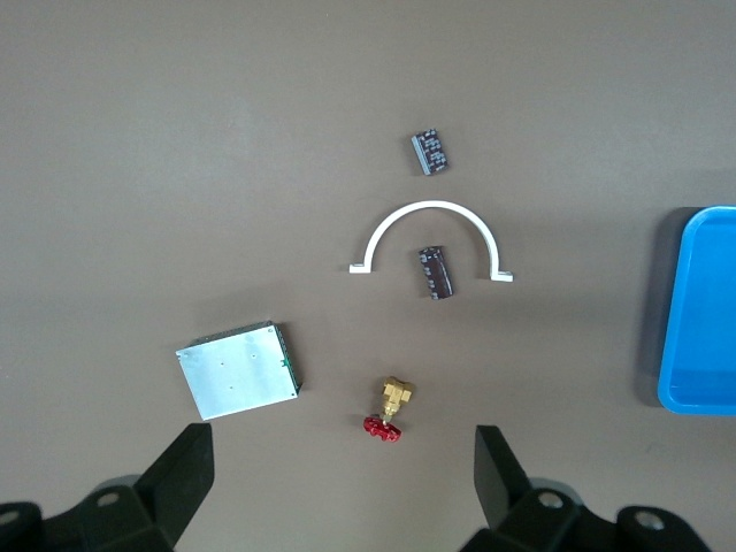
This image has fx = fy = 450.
The distance from the camera to the spot at (x=117, y=185) is 54.6 centimetres.
Along the camera's viewing axis, the spot at (x=330, y=354) is 58.8 centimetres out.
Measured from the camera, the spot at (x=15, y=193) is 55.0 centimetres away.
The estimated depth of the spot at (x=224, y=201) from the camera is 54.9 centimetres.
The camera is separated from the spot at (x=581, y=511) by 10.4 centimetres.
The straight-line distance between the spot at (x=330, y=354) and the spot at (x=324, y=62) is 35.8 centimetres.
A straight line from the spot at (x=224, y=201) to the spot at (x=15, y=193) would be 26.2 centimetres long.
The camera is separated from the spot at (x=242, y=190) by 54.6 centimetres.
